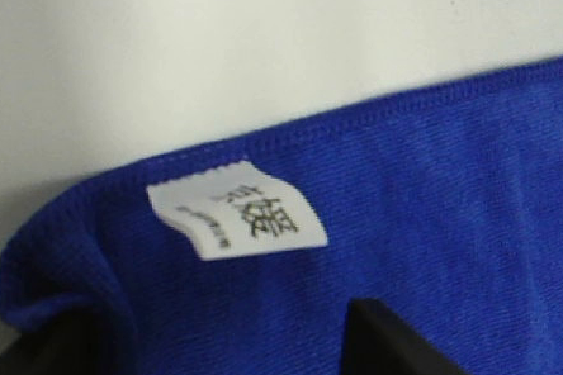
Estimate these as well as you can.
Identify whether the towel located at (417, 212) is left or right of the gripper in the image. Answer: right
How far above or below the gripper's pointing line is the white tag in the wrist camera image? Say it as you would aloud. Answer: three centimetres up
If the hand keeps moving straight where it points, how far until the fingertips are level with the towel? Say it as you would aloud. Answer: five centimetres
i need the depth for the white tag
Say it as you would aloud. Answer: eleven centimetres
